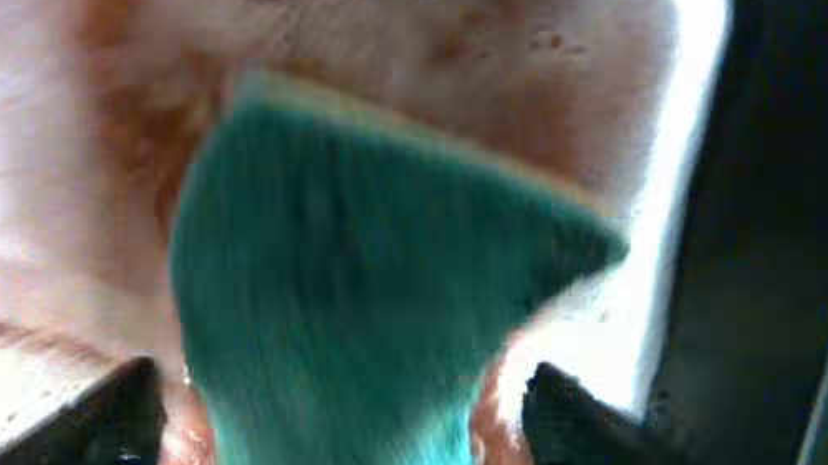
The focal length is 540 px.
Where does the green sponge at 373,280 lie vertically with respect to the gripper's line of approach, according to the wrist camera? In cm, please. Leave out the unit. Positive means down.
-1.2
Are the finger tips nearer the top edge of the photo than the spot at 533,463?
yes
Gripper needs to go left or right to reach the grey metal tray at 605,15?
right
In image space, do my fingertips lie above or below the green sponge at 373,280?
below
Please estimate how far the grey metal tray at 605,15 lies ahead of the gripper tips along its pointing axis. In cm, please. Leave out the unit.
3.5
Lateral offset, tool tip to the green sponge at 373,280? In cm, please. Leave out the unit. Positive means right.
0.7
